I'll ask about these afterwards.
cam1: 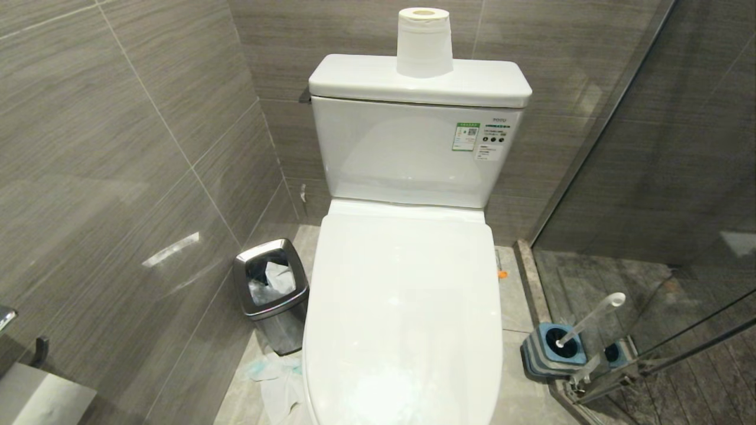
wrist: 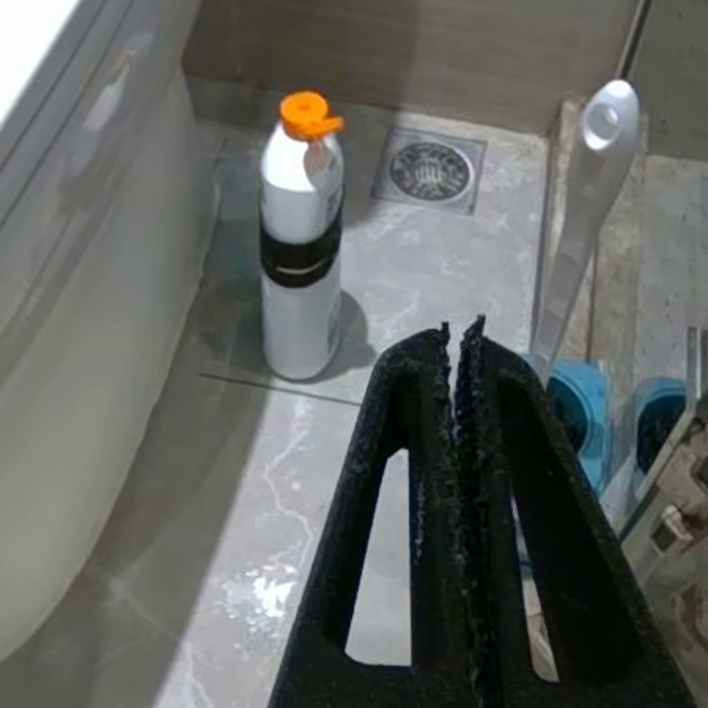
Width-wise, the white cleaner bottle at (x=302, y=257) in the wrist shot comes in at 5.2 cm.
